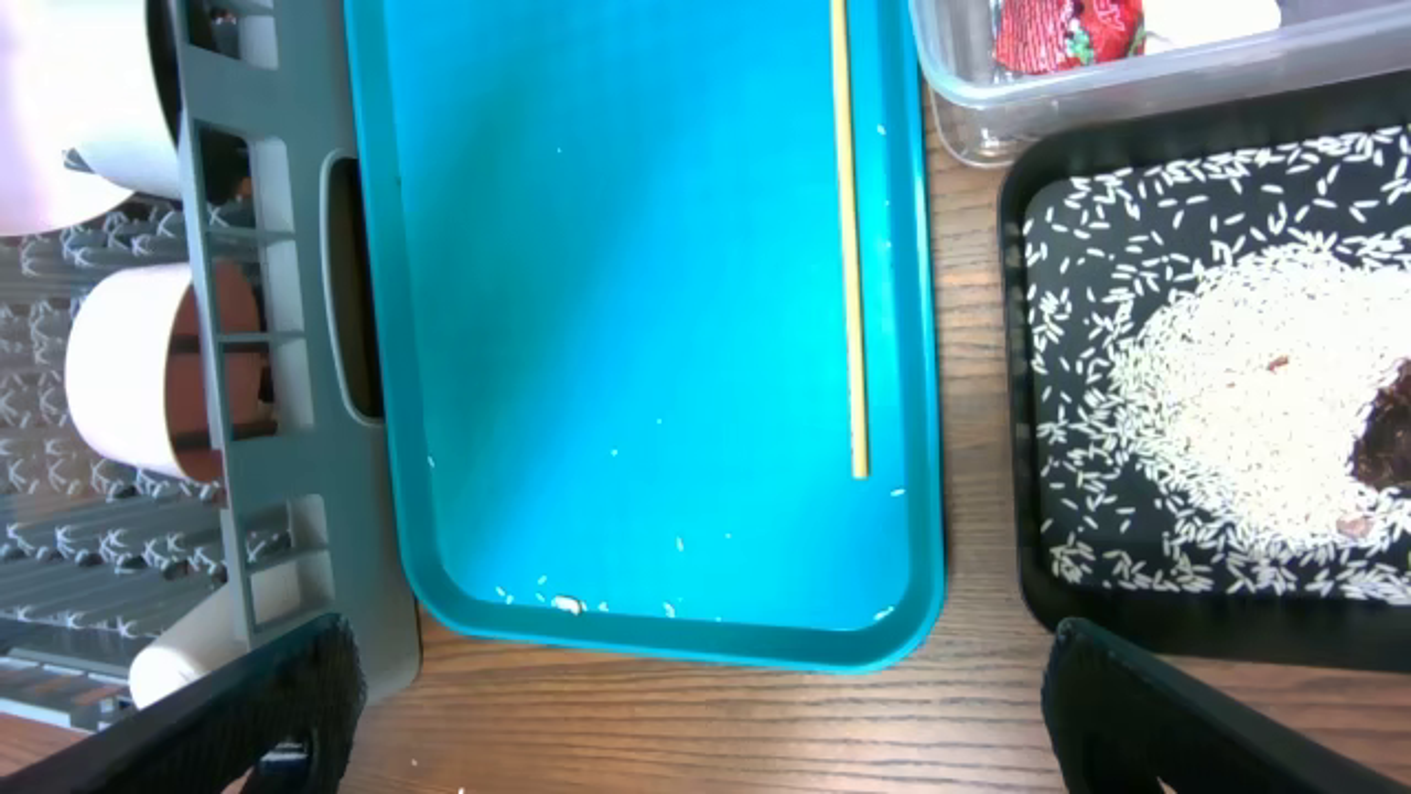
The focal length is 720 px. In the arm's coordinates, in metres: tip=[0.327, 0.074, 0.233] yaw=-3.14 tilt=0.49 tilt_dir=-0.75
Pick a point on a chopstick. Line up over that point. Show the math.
Chopstick: pixel (860, 440)
Spot straight below the gripper: (898, 425)
Error right in the picture ~ -0.016 m
Error up in the picture ~ -0.008 m
Picture right, in the arm's axes = (cos(yaw), sin(yaw)) = (cos(-3.14), sin(-3.14)) = (-1.000, -0.002)
Picture up, in the arm's axes = (-sin(yaw), cos(yaw)) = (0.002, -1.000)
Move = error right * picture right + error up * picture up = -0.016 * (-1.000, -0.002) + (-0.008) * (0.002, -1.000) = (0.016, 0.008) m
Target = tip + move = (0.327, 0.074) + (0.016, 0.008) = (0.343, 0.082) m
Distance to move = sqrt(0.016**2 + 0.008**2) = 0.018 m
Lined up before the move (within 0.02 m)? 0.018 < 0.02, so yes
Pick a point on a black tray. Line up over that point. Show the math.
Black tray: pixel (1290, 629)
Spot straight below the gripper: (898, 425)
Error right in the picture ~ 0.145 m
Error up in the picture ~ -0.068 m
Picture right, in the arm's axes = (cos(yaw), sin(yaw)) = (cos(-3.14), sin(-3.14)) = (-1.000, -0.002)
Picture up, in the arm's axes = (-sin(yaw), cos(yaw)) = (0.002, -1.000)
Move = error right * picture right + error up * picture up = 0.145 * (-1.000, -0.002) + (-0.068) * (0.002, -1.000) = (-0.145, 0.068) m
Target = tip + move = (0.327, 0.074) + (-0.145, 0.068) = (0.182, 0.142) m
Distance to move = sqrt((-0.145)**2 + 0.068**2) = 0.160 m
Lined up before the move (within 0.02 m)? 0.160 >= 0.02, so no
